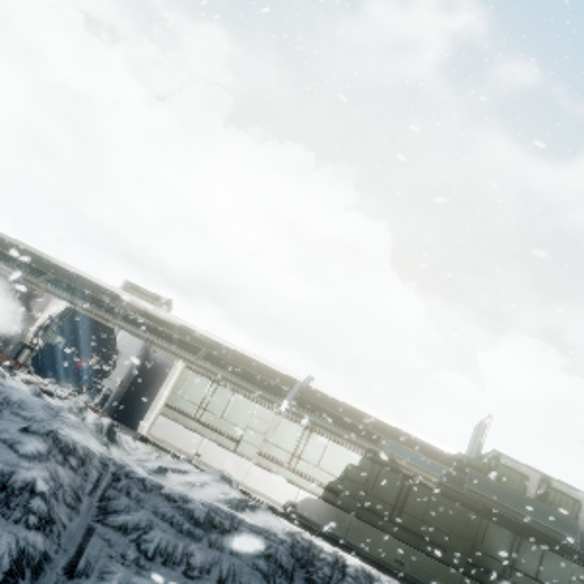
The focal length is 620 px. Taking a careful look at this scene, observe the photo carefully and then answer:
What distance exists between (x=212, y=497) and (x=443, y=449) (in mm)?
10138

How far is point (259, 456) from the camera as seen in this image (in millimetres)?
21254

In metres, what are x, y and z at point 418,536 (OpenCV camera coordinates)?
(3.94, 7.42, 20.06)

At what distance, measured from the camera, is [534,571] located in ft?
63.9

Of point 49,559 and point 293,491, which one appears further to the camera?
point 293,491

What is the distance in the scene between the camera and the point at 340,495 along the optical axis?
67.7ft

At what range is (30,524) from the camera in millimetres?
4886

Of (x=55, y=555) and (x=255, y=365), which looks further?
(x=255, y=365)

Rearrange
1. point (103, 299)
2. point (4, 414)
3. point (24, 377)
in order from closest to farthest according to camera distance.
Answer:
point (4, 414), point (24, 377), point (103, 299)

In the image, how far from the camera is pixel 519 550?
64.6ft

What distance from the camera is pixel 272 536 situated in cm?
620

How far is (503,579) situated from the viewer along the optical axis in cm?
1948

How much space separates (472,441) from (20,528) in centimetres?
2643

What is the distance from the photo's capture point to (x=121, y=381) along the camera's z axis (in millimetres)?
22342

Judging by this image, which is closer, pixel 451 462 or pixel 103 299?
pixel 451 462

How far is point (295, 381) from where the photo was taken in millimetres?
24775

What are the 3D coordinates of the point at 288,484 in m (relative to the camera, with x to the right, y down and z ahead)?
(-0.07, 6.07, 20.89)

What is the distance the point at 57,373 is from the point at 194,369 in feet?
44.2

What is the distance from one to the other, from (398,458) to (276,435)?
4157 millimetres

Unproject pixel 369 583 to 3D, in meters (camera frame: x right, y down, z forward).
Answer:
(0.76, 2.74, 6.27)

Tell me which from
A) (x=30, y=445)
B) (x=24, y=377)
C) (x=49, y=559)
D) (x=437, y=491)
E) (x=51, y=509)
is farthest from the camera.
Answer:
(x=24, y=377)

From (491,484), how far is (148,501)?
16.9 metres

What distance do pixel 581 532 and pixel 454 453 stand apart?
475 cm
